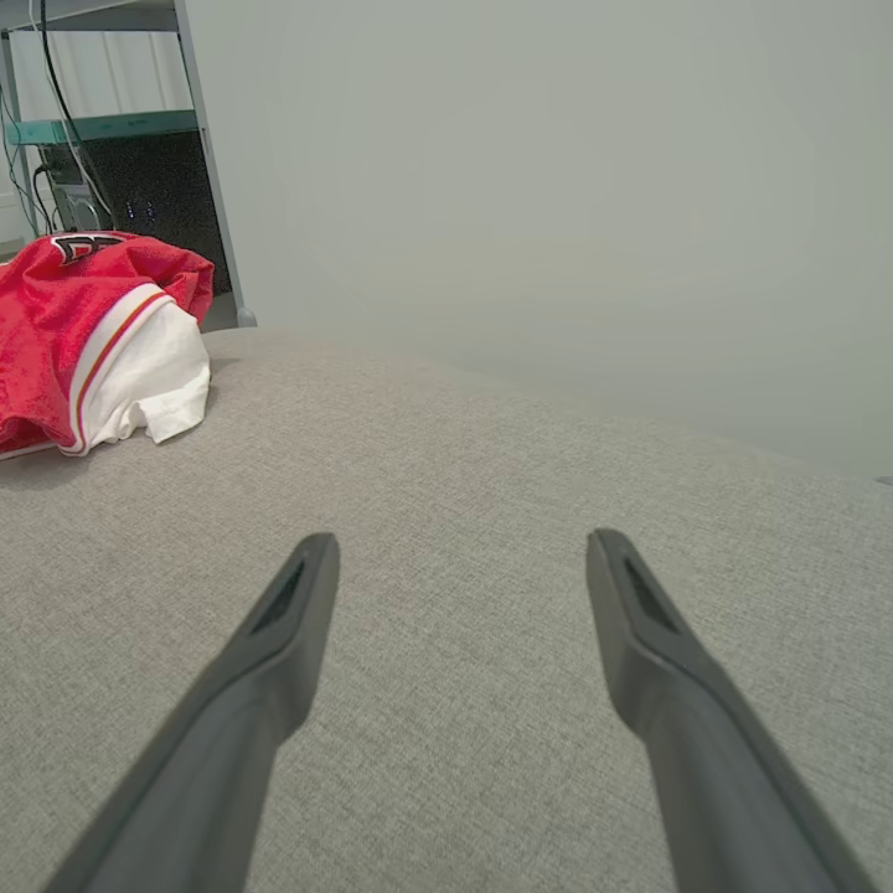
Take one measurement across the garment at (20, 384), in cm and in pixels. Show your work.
Real span: about 10.9 cm
Edge pixels: (8, 262), (28, 452)
Apparent span = sqrt((28 - 8)^2 + (452 - 262)^2) = 191 px
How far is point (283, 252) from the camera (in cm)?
88.0
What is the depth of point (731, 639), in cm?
21.3
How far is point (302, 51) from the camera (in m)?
0.701
